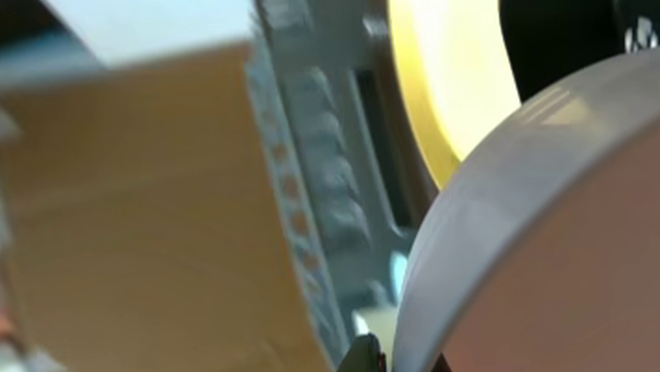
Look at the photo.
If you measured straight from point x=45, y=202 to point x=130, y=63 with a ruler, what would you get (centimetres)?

My estimate is 31.1 cm.

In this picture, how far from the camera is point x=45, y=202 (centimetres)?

That's 120.3 cm.

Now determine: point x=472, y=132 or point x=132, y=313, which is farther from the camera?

point x=132, y=313

